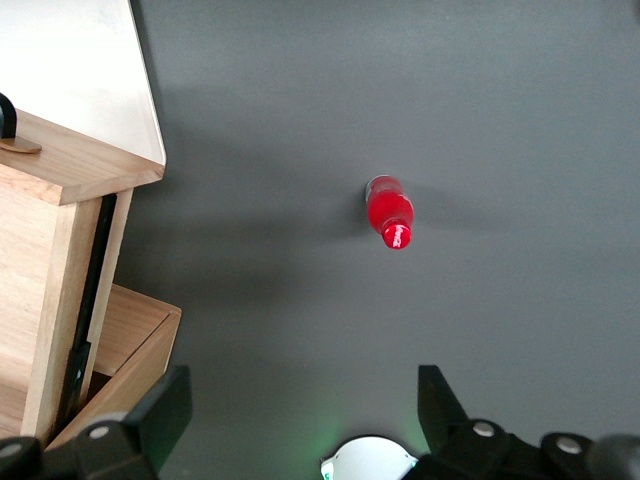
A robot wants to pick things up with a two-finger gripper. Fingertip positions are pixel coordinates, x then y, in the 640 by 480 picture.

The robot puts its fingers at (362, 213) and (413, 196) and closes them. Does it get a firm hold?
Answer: No

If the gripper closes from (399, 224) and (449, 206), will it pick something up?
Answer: No

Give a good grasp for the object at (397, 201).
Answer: [[369, 230], [418, 212]]

